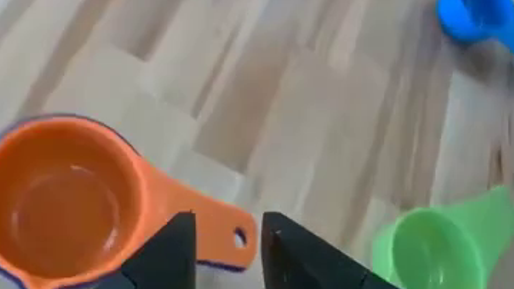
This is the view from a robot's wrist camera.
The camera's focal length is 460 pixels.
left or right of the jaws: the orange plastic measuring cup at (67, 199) Left.
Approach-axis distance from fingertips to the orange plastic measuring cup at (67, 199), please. 14.1 centimeters.
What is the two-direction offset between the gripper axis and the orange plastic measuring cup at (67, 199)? Left 8.2 centimeters / down 5.8 centimeters.
